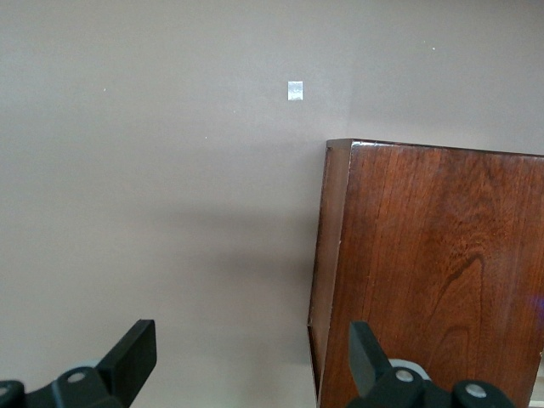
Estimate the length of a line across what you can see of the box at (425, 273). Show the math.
Real size ≈ 26.5 cm
Edges: (425, 146), (425, 371)
Size in pixels = 371 − 146 = 225 px
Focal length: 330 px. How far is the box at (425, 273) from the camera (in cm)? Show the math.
Distance = focal length × real size / size in pixels = 330 × 26.5 / 225 = 38.9 cm
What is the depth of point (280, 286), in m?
0.595
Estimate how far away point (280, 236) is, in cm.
57.9
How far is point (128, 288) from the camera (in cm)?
60.0
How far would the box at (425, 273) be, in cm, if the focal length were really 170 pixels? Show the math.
Distance = focal length × real size / size in pixels = 170 × 26.5 / 225 = 20.0 cm
